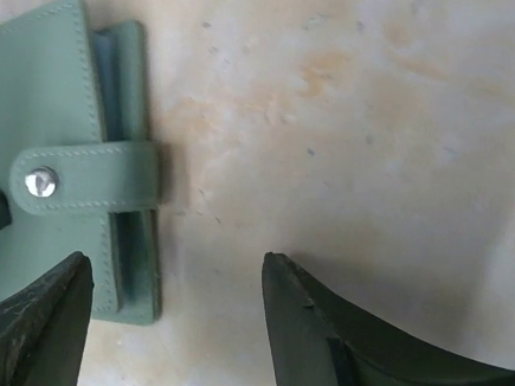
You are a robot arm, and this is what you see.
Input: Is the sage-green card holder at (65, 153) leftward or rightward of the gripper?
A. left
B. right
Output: A. left
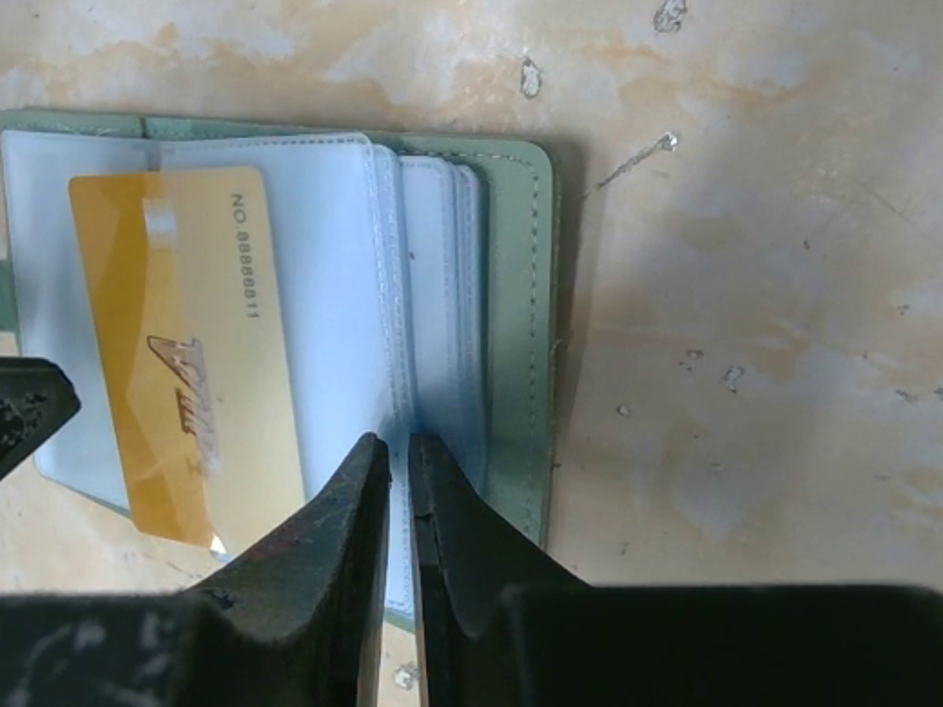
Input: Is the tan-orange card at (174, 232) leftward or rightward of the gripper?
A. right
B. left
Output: B. left
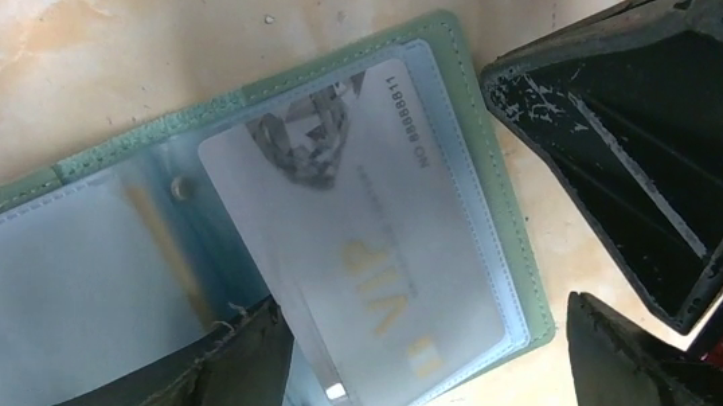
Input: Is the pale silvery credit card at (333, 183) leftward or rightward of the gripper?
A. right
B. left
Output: B. left
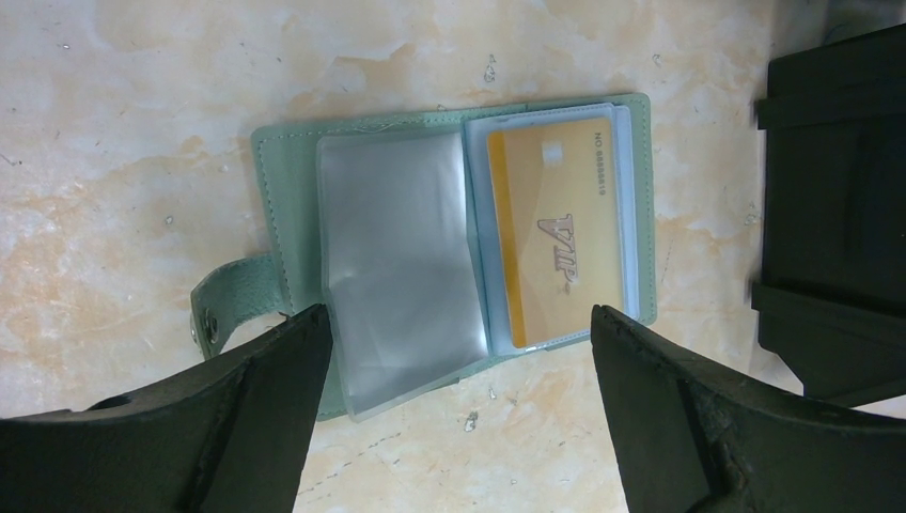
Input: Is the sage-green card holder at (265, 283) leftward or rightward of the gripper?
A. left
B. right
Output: A. left
